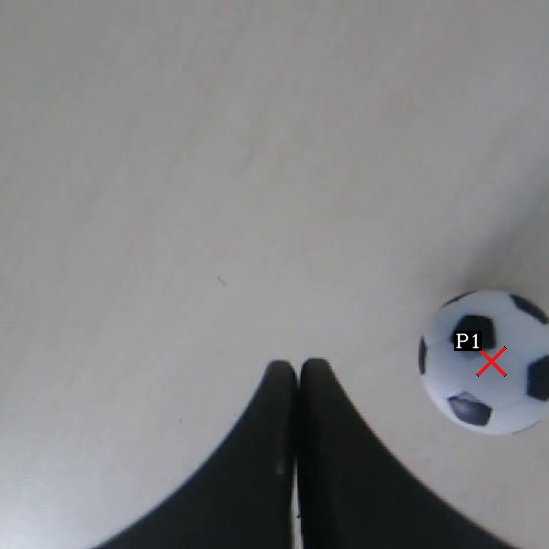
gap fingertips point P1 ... 4.4 centimeters.
